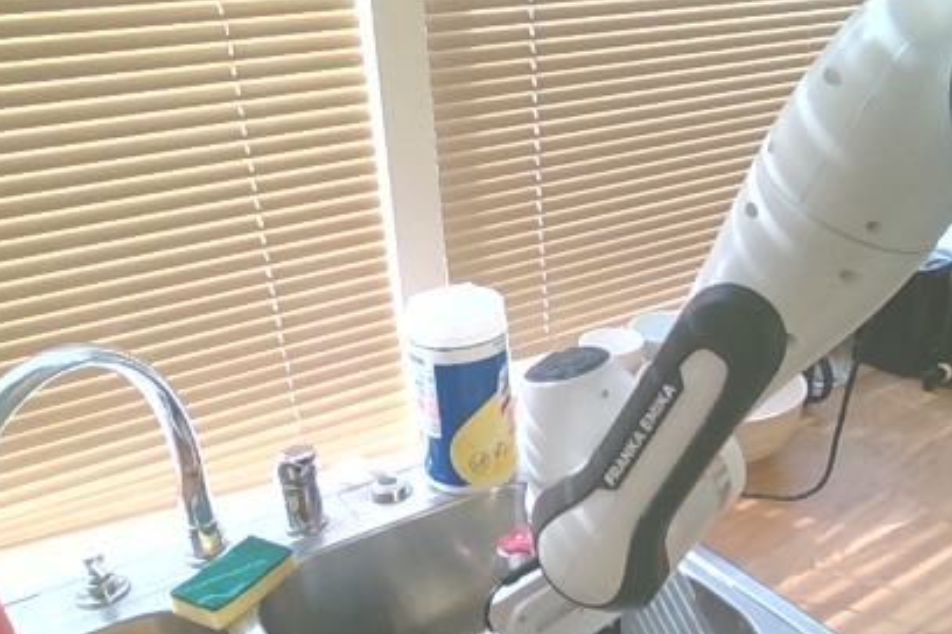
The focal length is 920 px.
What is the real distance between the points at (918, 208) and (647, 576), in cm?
27.3
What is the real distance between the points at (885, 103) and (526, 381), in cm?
34.4
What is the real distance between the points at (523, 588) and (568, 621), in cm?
5.5
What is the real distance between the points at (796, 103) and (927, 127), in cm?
6.9
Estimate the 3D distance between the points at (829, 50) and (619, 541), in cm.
30.8
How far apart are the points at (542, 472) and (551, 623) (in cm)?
13.8
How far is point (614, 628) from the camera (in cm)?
81.9
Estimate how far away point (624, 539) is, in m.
0.57
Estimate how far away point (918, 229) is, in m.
0.47
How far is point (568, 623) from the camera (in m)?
0.77
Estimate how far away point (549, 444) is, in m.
0.69
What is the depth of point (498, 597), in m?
0.73
